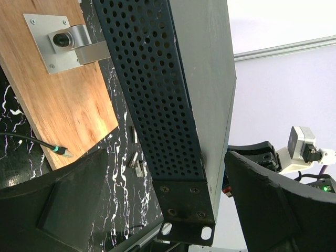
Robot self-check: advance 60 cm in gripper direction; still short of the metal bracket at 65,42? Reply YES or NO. NO
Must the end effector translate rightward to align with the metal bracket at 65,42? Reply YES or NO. NO
